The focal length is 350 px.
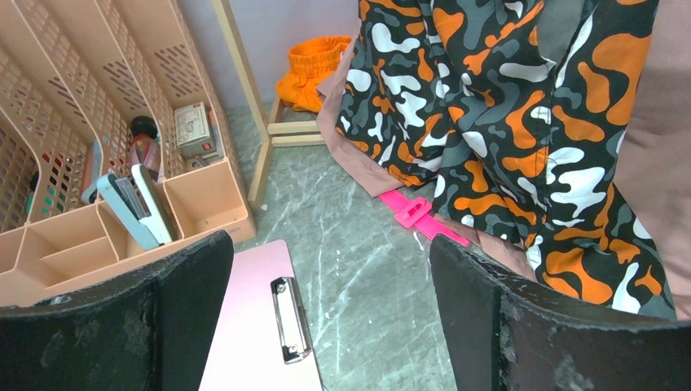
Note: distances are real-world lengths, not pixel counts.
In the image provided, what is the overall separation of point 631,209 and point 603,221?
0.076 m

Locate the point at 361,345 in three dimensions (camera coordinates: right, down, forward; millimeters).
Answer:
(18, 157, 372)

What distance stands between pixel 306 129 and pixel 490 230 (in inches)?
12.07

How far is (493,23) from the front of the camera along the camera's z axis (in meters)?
0.317

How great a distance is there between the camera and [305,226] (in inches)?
18.90

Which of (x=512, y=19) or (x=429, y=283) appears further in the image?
(x=429, y=283)

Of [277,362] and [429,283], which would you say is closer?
[277,362]

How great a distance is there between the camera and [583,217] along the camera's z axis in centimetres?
31.3

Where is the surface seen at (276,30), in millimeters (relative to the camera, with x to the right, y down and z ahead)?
(-119, -294, 616)

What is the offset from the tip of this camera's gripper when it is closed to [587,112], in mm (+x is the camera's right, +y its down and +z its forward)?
(192, -82, 117)

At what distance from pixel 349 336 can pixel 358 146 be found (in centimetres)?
26.2

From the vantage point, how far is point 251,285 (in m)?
0.427

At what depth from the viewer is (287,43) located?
25.06 inches

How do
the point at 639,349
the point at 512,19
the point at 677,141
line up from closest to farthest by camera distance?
the point at 639,349, the point at 512,19, the point at 677,141

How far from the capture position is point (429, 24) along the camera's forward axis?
410mm

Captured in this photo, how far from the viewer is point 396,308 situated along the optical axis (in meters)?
0.394

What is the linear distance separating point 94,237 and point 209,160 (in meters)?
0.202

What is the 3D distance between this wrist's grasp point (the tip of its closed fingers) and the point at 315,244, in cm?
31.4

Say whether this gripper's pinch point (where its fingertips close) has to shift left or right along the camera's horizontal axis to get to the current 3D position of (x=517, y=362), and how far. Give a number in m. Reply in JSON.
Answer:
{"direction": "right", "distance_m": 0.043}

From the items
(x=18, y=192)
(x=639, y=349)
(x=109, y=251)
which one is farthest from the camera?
(x=18, y=192)

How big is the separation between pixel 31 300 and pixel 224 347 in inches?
9.52

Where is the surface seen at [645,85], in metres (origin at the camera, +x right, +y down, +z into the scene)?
(0.270, -0.101, 0.311)

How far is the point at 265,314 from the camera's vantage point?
40.1 cm

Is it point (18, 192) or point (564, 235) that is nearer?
point (564, 235)

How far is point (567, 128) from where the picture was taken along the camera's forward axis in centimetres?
27.7

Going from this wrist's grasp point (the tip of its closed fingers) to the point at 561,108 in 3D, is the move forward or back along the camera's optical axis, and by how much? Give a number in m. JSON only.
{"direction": "forward", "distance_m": 0.124}

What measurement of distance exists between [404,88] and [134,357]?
16.19 inches
